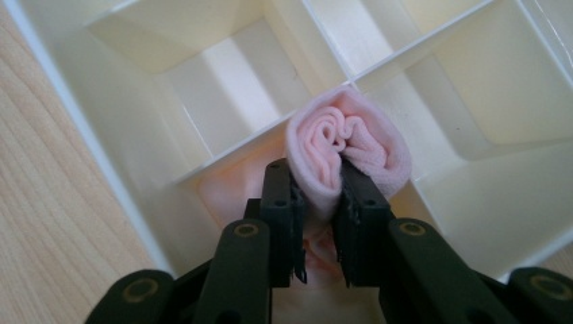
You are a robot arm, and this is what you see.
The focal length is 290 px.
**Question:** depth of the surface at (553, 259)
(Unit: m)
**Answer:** 0.14 m

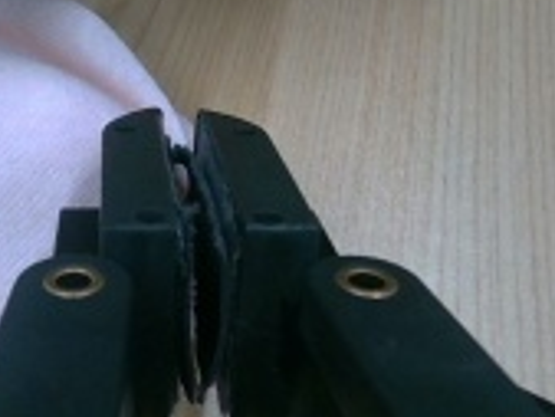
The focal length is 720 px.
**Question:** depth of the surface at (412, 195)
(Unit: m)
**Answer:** 0.14 m

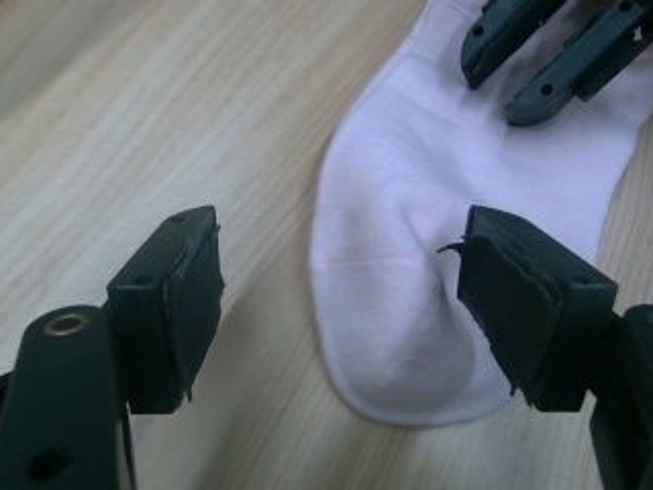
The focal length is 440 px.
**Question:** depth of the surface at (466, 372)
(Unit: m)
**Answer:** 0.11 m

